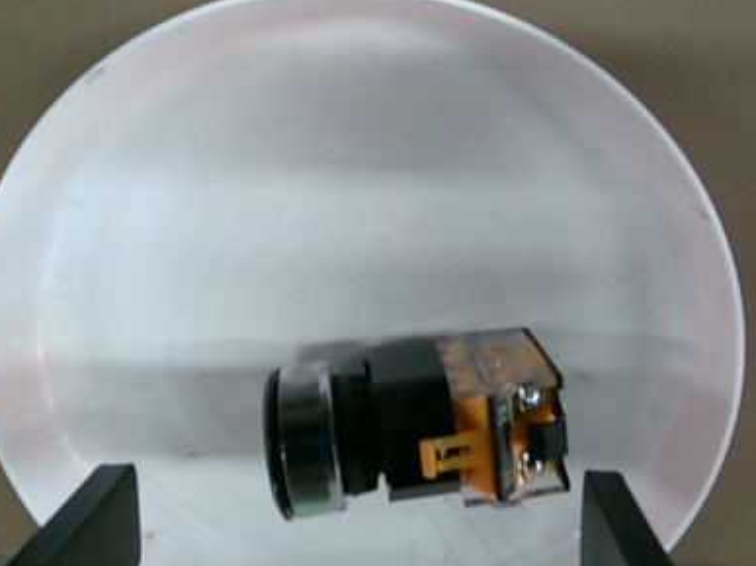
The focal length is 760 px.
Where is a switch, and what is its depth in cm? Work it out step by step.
Location: (413, 442)
Edge pixels: (265, 437), (563, 410)
Apparent span = sqrt((563 - 265)**2 + (437 - 410)**2) = 299 px
True span ~ 6.6 cm
Depth = focal length * true span / apparent span = 760 * 6.6 / 299 = 16.8 cm
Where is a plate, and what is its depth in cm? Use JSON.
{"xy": [352, 172], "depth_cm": 18.4}
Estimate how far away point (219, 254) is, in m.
0.19
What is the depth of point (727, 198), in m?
0.19
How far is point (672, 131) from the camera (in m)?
0.18
